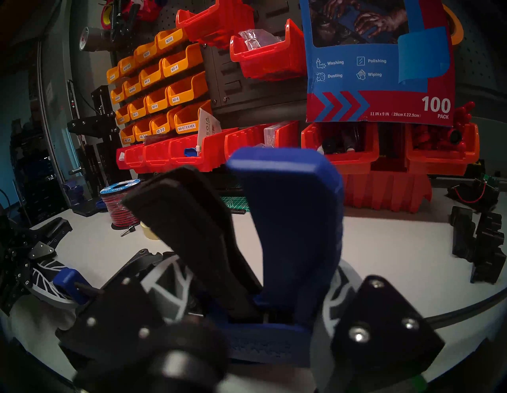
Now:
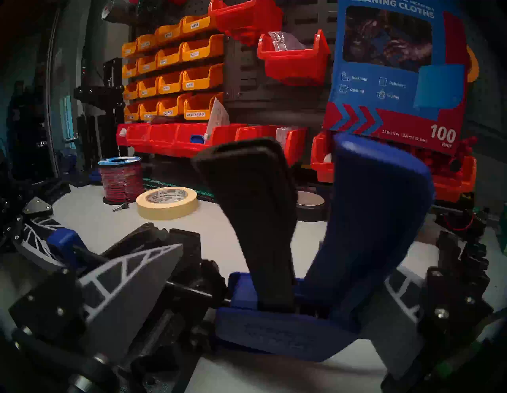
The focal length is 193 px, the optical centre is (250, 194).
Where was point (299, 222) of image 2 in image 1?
hidden
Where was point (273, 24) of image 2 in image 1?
[243, 23]
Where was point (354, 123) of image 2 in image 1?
[338, 110]
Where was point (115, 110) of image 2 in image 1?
[112, 136]
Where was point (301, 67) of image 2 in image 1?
[276, 62]
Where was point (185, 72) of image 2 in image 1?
[170, 87]
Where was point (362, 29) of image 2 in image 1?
[328, 10]
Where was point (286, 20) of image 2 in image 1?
[257, 16]
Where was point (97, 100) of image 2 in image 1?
[92, 130]
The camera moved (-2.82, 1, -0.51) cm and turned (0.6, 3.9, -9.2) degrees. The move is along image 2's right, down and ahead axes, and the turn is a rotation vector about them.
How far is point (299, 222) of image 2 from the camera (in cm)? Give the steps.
Same point in image 1: hidden, so can't triangulate
Depth ≈ 34.1 cm
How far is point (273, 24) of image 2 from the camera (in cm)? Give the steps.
Same point in image 1: (243, 23)
Lens distortion: too large to triangulate
Depth ≈ 36.0 cm
